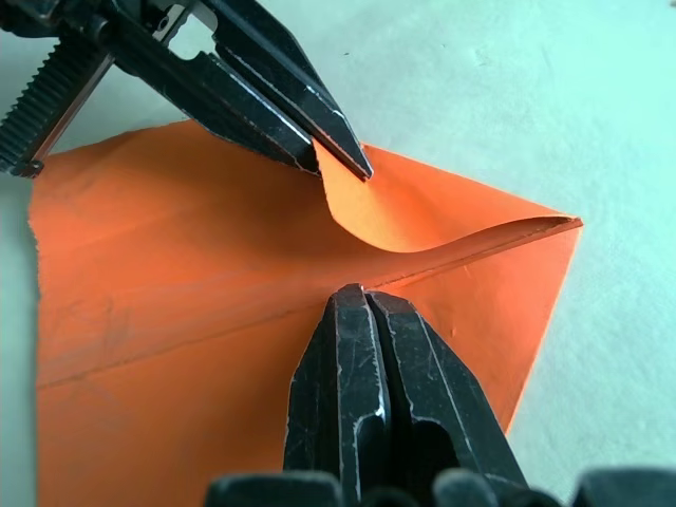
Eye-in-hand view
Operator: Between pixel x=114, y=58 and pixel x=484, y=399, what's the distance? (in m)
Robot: 0.120 metres
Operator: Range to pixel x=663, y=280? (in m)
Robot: 0.107 metres
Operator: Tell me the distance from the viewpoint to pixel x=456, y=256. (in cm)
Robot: 10.7 centimetres
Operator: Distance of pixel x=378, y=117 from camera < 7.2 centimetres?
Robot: no
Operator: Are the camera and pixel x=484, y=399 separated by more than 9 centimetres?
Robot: no
